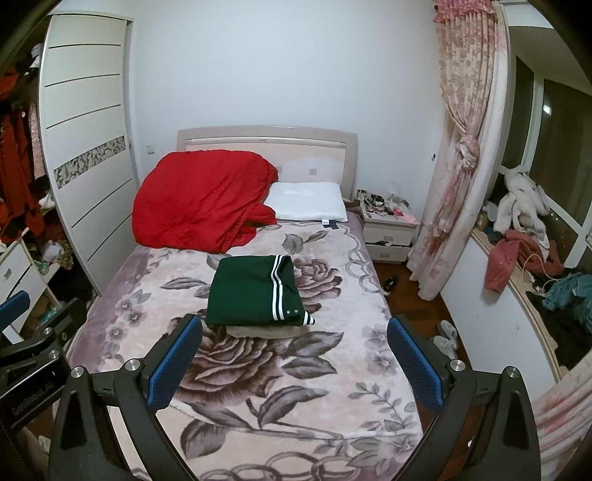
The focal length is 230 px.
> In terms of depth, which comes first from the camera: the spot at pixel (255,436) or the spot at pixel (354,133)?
spot at pixel (255,436)
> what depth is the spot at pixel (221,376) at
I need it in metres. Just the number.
0.772
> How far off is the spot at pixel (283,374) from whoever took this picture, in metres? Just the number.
0.797
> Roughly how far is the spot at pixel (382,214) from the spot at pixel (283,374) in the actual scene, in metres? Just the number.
1.497
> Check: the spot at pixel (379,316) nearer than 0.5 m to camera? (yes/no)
no
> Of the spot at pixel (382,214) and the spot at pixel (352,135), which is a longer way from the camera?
spot at pixel (382,214)
